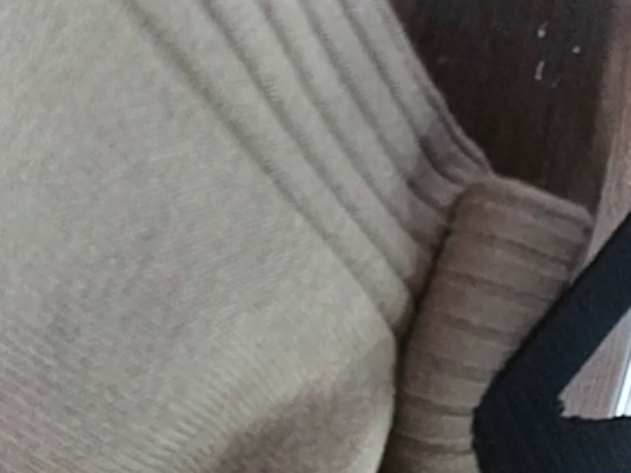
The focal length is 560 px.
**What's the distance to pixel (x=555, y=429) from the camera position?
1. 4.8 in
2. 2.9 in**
2

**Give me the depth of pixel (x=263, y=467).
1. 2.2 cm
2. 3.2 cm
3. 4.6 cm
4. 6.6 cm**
4

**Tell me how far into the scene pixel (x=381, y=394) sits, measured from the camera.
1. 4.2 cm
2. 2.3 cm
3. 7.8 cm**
3

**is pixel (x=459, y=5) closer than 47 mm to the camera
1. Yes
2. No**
2

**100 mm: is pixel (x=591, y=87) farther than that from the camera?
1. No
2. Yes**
2

